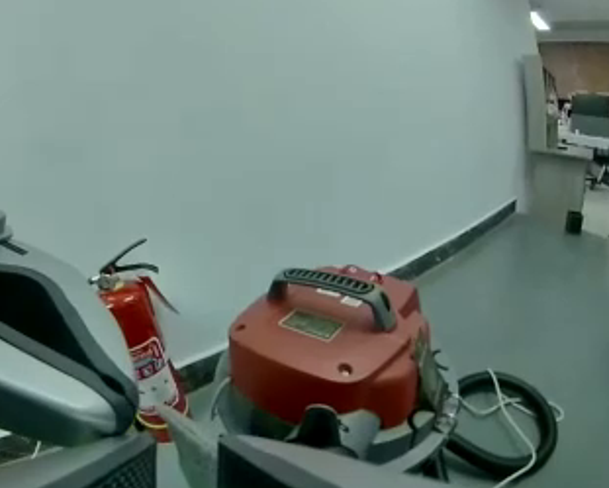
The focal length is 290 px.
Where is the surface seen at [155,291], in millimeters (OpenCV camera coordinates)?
(-289, 90, 525)

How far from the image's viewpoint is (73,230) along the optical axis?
464mm

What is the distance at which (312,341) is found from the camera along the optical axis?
11.27 inches

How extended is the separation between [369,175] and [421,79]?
48.2 cm

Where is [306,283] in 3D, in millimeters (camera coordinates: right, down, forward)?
(3, 42, 332)

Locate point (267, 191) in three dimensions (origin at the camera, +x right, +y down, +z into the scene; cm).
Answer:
(-8.8, -13.3, 75.3)

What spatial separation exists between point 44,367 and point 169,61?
673mm

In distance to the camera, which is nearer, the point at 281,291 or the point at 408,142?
the point at 281,291

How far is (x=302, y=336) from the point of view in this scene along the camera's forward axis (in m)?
0.295

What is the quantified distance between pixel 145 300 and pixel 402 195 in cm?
95.1

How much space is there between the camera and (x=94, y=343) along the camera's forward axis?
81 millimetres

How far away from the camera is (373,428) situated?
0.256 m

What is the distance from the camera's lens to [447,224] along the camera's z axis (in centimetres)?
142.0

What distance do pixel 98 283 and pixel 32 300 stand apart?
1.400 feet

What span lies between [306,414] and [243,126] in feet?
2.081

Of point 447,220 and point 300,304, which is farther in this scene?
point 447,220

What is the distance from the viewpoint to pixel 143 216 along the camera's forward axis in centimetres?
56.0

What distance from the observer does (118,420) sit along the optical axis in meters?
0.065

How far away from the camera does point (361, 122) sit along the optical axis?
0.928 metres

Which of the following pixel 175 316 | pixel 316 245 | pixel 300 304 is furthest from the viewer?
pixel 316 245

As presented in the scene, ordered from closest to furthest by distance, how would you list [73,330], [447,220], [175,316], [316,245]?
[73,330] → [175,316] → [316,245] → [447,220]

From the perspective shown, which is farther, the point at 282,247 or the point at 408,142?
the point at 408,142

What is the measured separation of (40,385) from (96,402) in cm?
1.8
